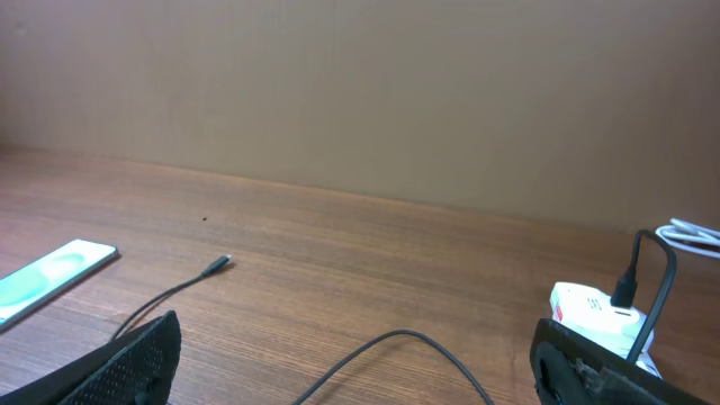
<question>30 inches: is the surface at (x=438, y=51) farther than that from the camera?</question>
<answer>no</answer>
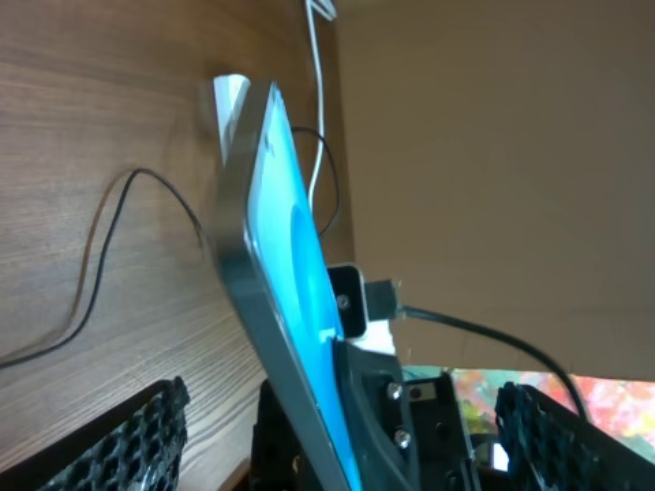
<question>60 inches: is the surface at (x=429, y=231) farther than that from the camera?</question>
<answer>no</answer>
